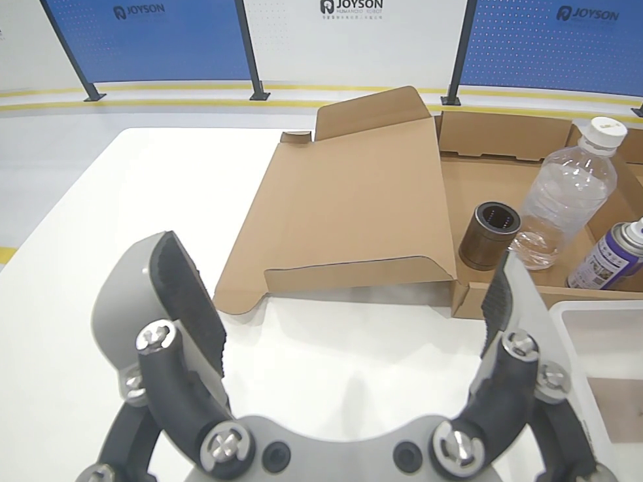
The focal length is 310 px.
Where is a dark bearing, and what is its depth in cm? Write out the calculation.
Position in the image: (488, 236)
Opposite edges: (475, 269), (503, 203)
Size in the image = sqrt((503 - 475)^2 + (269 - 203)^2) = 72 px
Real size: about 8.4 cm
Distance = focal length * real size / size in the image = 310 * 8.4 / 72 = 36.2 cm
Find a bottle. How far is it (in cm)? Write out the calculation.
Position in the image: (566, 205)
Opposite edges: (541, 167), (595, 213)
Size in the image = sqrt((595 - 541)^2 + (213 - 167)^2) = 71 px
Real size: about 6.8 cm
Distance = focal length * real size / size in the image = 310 * 6.8 / 71 = 29.7 cm
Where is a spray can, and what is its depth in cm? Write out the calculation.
Position in the image: (616, 260)
Opposite edges: (598, 241), (633, 275)
Size in the image = sqrt((633 - 598)^2 + (275 - 241)^2) = 49 px
Real size: about 4.5 cm
Distance = focal length * real size / size in the image = 310 * 4.5 / 49 = 28.5 cm
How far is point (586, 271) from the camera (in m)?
0.329
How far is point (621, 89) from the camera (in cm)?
215.8
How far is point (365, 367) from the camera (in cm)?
31.2
